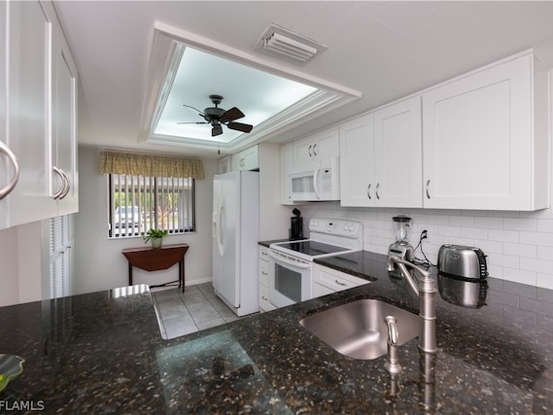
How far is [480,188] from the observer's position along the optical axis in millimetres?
1481

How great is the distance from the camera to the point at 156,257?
159 inches

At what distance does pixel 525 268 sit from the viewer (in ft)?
5.01

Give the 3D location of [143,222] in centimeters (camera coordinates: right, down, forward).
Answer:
(-218, 24, 425)

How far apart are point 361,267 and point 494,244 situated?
90cm

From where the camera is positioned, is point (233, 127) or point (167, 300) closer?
point (233, 127)

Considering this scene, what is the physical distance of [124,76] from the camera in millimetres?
1691

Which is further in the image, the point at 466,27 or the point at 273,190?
the point at 273,190

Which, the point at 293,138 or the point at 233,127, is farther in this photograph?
the point at 293,138

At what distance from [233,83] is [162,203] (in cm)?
291

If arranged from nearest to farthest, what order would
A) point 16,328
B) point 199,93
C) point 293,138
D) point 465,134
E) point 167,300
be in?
point 16,328
point 465,134
point 199,93
point 293,138
point 167,300

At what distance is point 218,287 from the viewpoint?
12.7ft

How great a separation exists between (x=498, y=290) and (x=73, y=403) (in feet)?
6.49

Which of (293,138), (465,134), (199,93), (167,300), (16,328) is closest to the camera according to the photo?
(16,328)

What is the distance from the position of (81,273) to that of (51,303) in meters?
3.09

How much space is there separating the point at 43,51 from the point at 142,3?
1.42ft

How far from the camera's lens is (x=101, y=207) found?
13.1ft

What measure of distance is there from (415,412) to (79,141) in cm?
437

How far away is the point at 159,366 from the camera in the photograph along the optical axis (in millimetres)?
797

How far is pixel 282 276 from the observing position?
2.83 m

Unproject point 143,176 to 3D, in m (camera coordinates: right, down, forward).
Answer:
(-2.14, -0.50, 4.18)

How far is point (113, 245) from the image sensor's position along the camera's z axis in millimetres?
4071

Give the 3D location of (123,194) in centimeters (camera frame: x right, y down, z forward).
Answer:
(-241, -20, 412)
